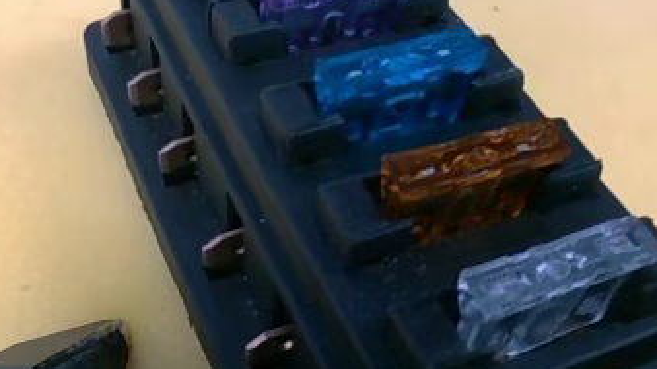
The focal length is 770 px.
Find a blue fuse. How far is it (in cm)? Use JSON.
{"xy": [405, 86], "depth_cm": 8.9}
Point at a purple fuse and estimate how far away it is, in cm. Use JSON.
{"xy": [323, 2], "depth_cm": 9.9}
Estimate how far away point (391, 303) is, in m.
0.075
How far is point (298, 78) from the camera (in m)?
0.098
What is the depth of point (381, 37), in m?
0.104
